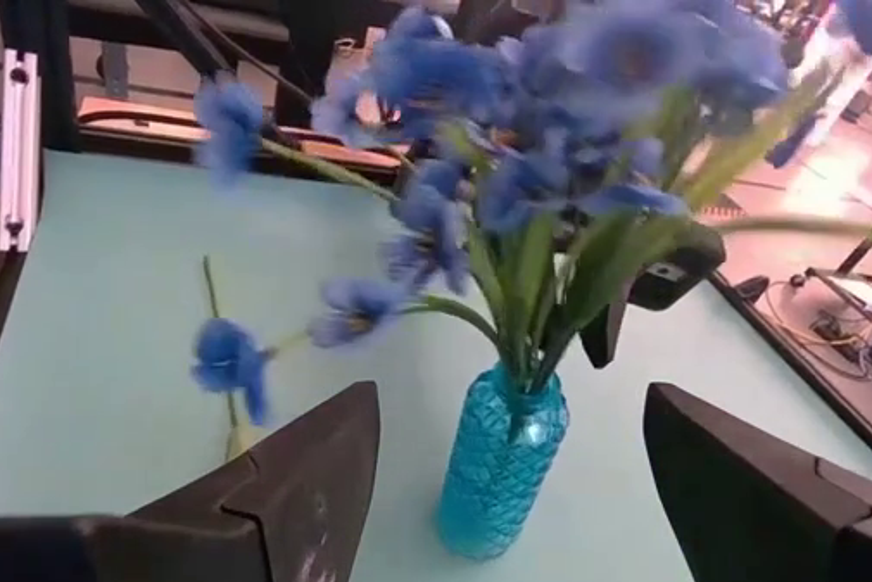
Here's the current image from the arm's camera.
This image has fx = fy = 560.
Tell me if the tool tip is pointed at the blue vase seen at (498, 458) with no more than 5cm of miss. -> No.
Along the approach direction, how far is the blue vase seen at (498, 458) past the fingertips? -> Approx. 142mm.
